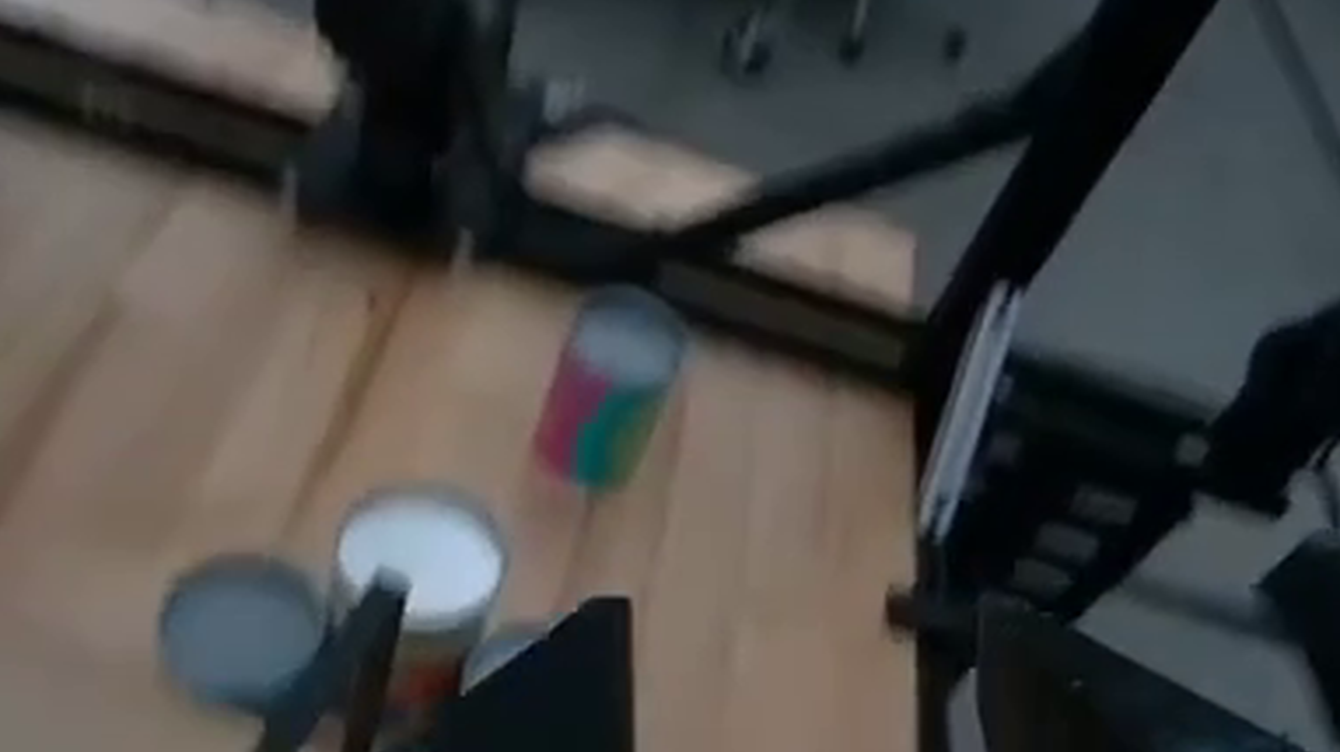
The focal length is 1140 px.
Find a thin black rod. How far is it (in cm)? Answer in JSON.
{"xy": [1149, 19], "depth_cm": 56.6}
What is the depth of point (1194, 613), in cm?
202.1
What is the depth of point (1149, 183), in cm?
309.9
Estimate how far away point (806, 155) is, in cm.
266.7
